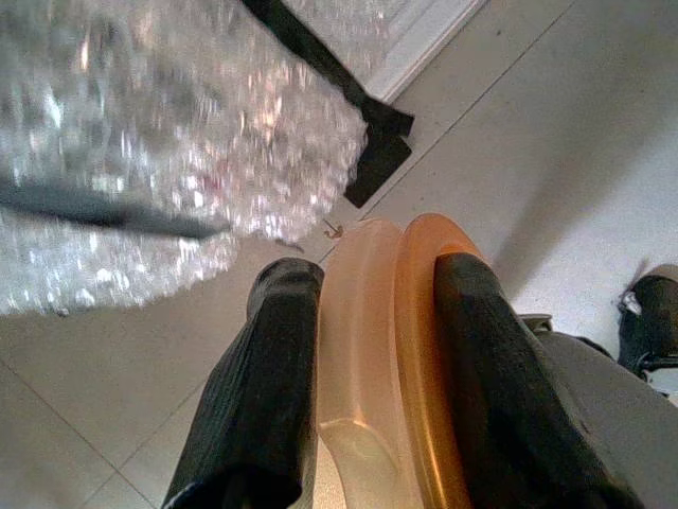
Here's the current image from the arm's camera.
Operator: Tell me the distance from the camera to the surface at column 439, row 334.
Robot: 7.8 centimeters
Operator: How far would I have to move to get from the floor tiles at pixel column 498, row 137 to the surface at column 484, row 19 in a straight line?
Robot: 14.6 centimeters
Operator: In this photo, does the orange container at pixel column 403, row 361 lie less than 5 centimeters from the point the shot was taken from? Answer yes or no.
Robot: no
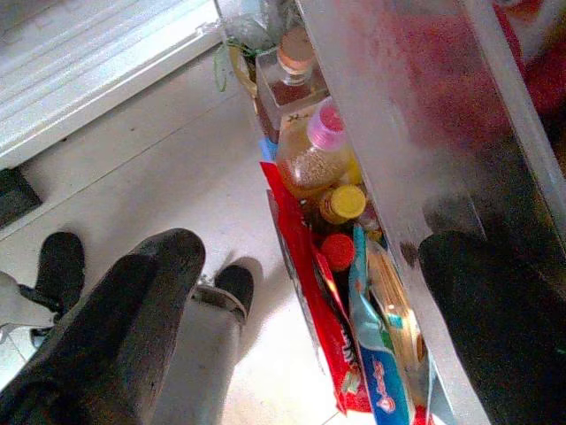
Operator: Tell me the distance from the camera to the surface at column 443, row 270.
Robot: 8.6 centimeters
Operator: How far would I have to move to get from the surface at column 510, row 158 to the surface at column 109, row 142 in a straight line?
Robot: 62.8 centimeters
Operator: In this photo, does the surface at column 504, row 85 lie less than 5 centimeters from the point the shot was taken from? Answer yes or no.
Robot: no
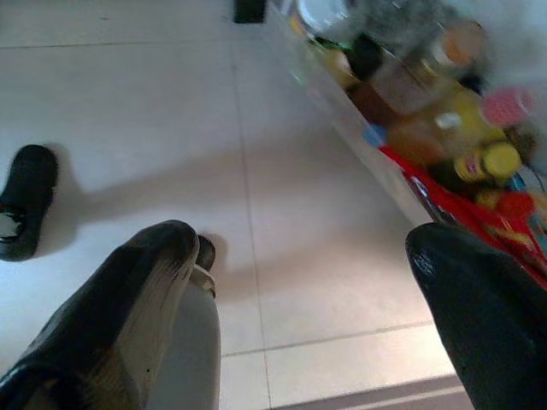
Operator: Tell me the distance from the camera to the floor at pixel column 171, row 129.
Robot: 60.9 centimeters
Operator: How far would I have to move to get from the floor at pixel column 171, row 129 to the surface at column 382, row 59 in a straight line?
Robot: 37.1 centimeters
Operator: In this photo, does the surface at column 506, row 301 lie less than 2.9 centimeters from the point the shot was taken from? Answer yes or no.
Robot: no
